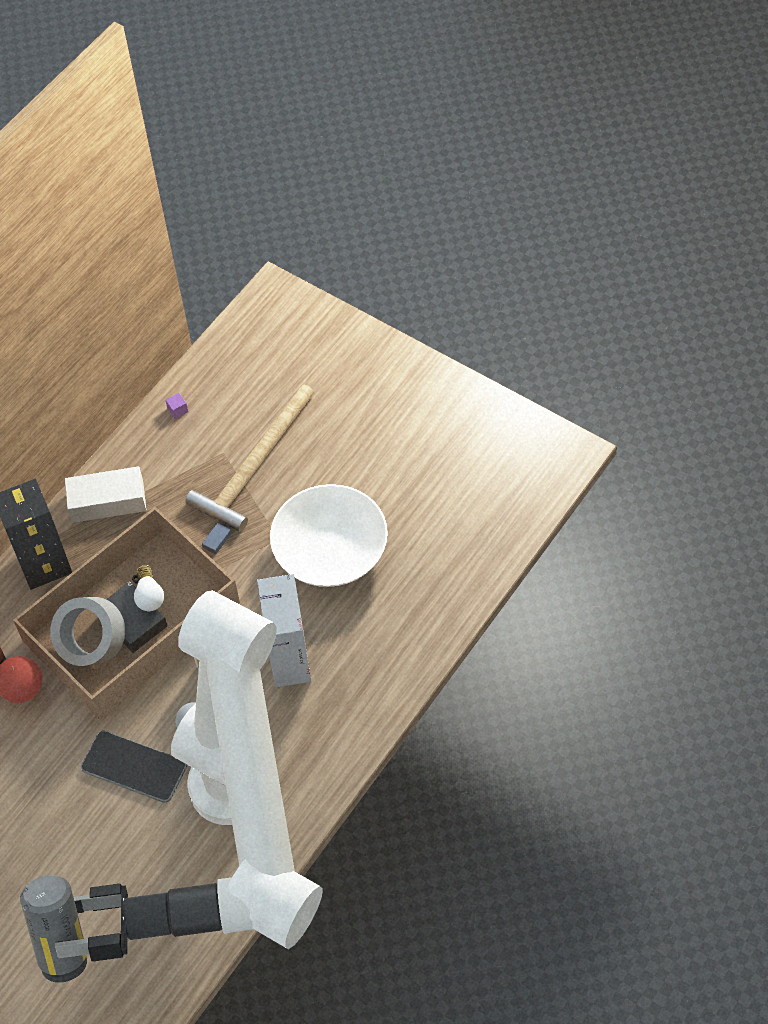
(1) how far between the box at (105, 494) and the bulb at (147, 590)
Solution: 0.23 meters
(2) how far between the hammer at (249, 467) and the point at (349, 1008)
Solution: 0.99 meters
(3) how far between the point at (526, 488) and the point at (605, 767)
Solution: 0.69 meters
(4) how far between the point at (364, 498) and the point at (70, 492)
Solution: 0.50 meters
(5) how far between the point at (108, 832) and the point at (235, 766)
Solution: 0.43 meters
